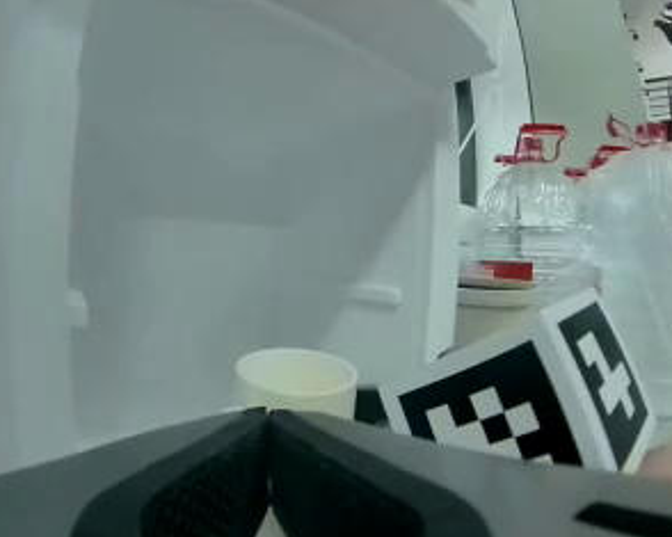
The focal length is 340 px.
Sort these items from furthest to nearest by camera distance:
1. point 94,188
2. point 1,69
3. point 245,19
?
point 94,188 → point 245,19 → point 1,69

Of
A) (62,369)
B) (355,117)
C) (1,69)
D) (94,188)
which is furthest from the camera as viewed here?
(355,117)

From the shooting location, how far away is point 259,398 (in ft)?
0.647

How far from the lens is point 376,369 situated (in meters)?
0.284

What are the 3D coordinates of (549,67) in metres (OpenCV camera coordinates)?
(0.869, -0.750, 1.161)

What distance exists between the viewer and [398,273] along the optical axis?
26.7 centimetres

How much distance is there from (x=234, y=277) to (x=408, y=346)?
6.41 inches

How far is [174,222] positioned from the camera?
0.864 ft

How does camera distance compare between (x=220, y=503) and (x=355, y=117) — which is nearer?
(x=220, y=503)

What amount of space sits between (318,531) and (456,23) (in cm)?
25.4

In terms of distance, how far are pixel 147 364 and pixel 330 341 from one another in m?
0.161

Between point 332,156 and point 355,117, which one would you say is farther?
point 332,156

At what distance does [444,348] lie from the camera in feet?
0.884

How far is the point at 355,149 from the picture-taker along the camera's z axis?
0.927 feet

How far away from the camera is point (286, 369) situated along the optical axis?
9.85 inches

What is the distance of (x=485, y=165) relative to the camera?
136.5 centimetres

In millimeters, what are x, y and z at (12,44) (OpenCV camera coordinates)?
(-96, -68, 63)

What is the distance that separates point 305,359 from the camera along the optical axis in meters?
0.253

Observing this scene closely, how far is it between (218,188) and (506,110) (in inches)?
54.76

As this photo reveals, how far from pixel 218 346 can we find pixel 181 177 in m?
0.159

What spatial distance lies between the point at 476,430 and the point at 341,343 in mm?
194

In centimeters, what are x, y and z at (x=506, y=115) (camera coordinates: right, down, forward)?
(70.2, -59.1, 128.0)
